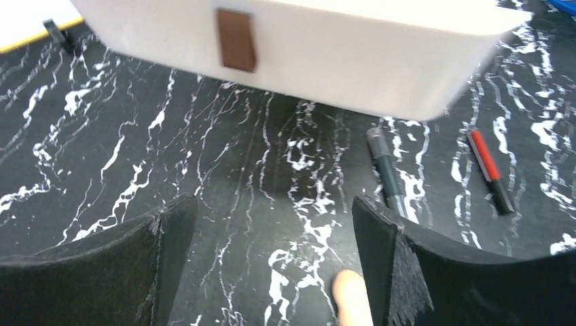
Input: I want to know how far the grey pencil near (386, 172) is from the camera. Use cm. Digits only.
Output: 32.8
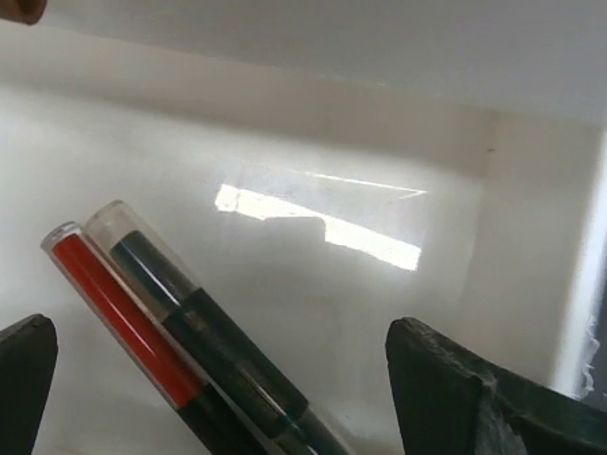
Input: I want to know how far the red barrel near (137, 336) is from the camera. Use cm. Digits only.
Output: 17.4
